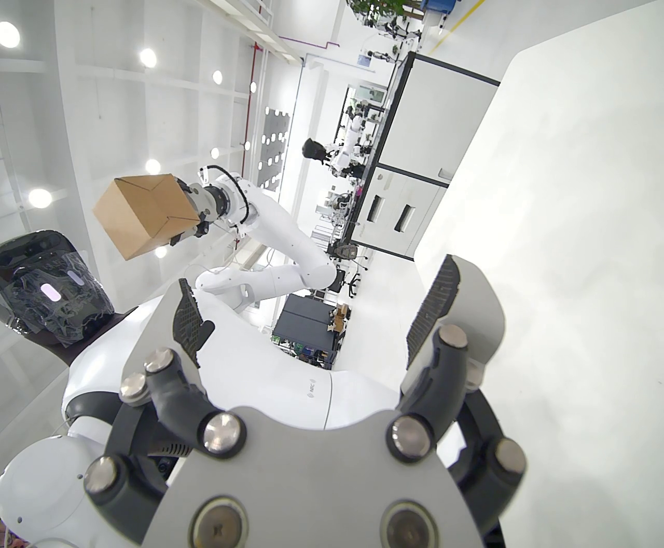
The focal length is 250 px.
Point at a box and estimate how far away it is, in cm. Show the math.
Location: (141, 211)
Endpoints: (107, 233), (179, 187)
Apparent size = √((179 − 107)² + (233 − 187)²) = 85 px
Physical size ≈ 10.8 cm
Distance = focal length × physical size / apparent size = 250 × 10.8 / 85 = 31.8 cm
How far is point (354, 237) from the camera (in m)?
1.265
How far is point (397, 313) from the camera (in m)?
2.819
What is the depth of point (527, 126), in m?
0.440
